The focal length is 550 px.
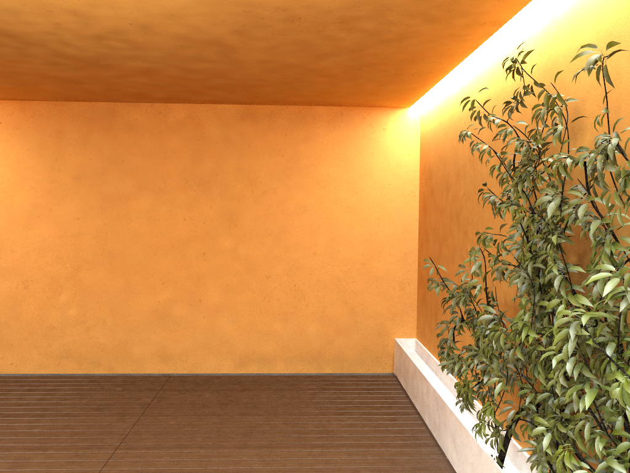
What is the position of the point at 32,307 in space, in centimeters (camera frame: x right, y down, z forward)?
(-313, 78, 603)

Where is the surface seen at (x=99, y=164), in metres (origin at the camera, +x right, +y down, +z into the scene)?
(-2.37, -0.79, 5.99)

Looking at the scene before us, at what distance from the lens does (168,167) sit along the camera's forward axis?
6.02m

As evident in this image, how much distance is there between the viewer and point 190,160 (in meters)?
6.03

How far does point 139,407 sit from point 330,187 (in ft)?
9.76

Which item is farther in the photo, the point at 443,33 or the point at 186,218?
the point at 186,218

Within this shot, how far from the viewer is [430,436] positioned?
445 centimetres

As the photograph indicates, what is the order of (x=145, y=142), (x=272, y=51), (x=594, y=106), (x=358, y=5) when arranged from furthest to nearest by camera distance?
1. (x=145, y=142)
2. (x=272, y=51)
3. (x=358, y=5)
4. (x=594, y=106)

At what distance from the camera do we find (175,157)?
19.7ft

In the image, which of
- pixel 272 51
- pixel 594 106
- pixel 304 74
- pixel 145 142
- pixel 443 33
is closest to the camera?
pixel 594 106

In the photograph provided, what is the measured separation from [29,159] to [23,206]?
517 millimetres

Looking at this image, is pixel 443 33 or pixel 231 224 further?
pixel 231 224

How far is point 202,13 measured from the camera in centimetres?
323

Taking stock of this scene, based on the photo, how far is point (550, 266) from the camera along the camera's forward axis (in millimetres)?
2013

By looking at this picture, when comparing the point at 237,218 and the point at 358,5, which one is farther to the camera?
the point at 237,218

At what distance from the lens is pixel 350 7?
311cm

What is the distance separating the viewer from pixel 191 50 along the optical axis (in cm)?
399

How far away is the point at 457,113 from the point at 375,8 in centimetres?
186

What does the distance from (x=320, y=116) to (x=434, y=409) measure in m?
3.31

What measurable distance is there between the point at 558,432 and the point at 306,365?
418cm

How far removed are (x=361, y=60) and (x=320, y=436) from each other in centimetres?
300

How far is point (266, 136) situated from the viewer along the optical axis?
605 cm

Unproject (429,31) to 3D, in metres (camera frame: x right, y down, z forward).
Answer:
(0.73, -1.32, 3.50)
